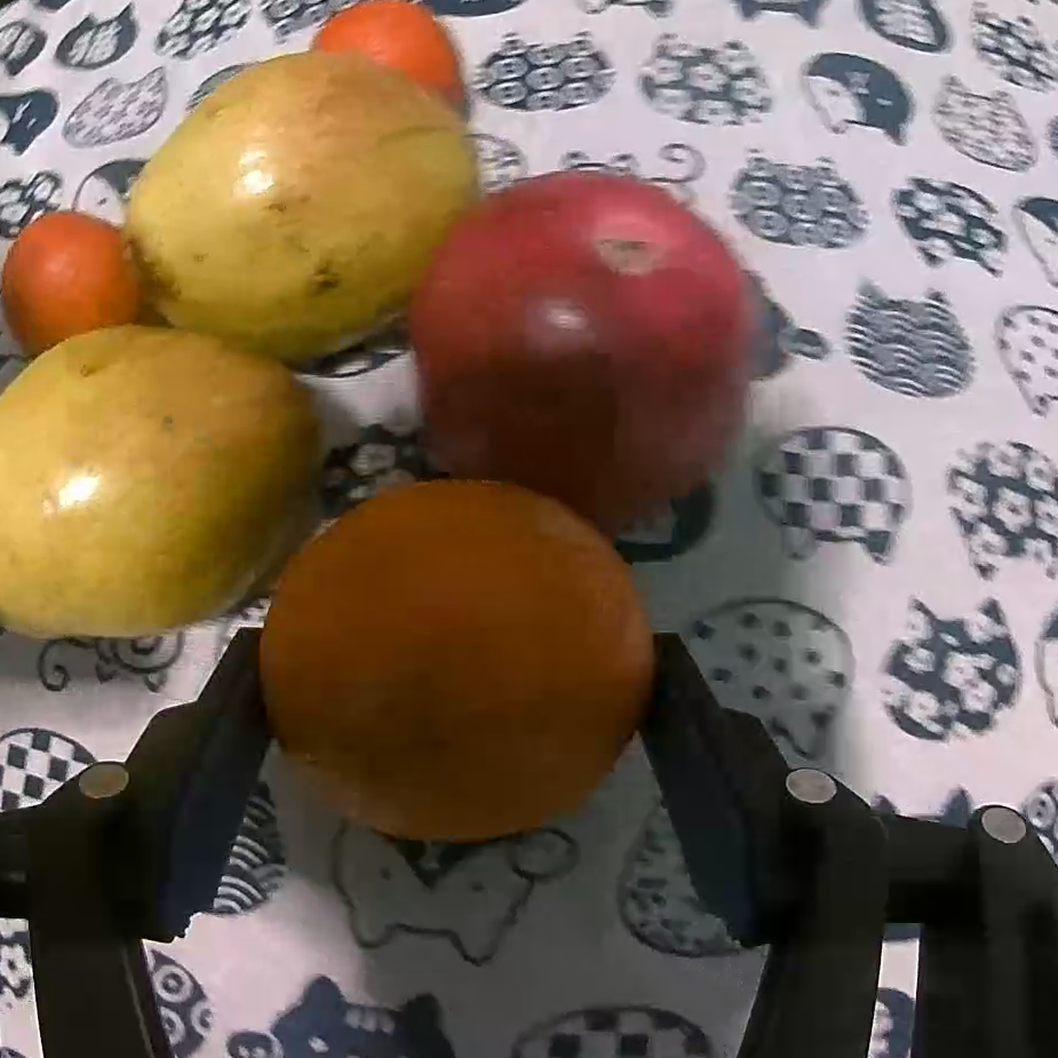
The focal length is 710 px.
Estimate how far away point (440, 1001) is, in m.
0.11
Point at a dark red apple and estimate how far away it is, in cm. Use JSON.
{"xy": [585, 325], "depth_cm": 10.9}
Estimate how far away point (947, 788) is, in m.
0.12
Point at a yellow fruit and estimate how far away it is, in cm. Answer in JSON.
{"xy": [133, 485], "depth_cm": 11.3}
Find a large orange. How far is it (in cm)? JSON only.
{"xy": [458, 639], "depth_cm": 9.0}
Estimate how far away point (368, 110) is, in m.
0.13
